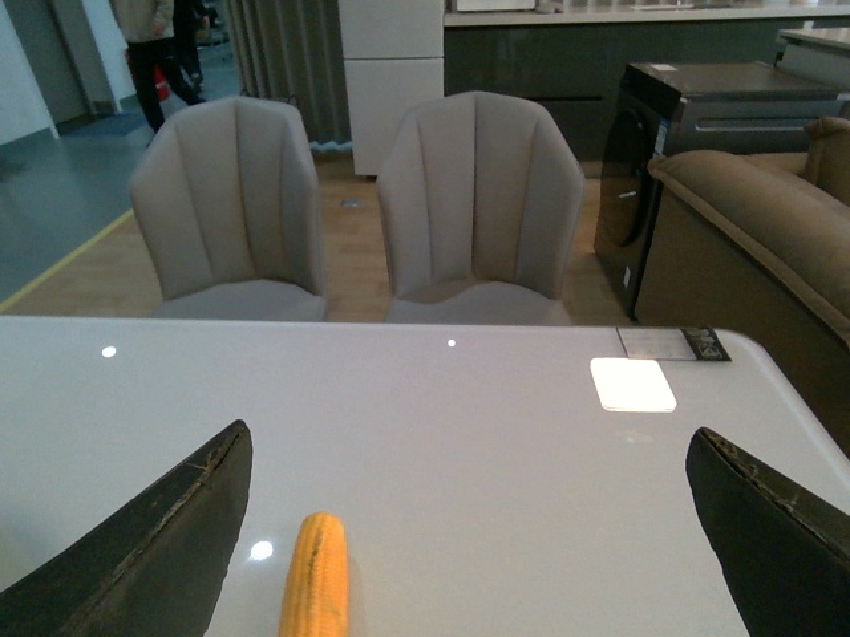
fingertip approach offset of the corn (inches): 5.3
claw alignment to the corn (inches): 3.3 to the left; 11.0 down
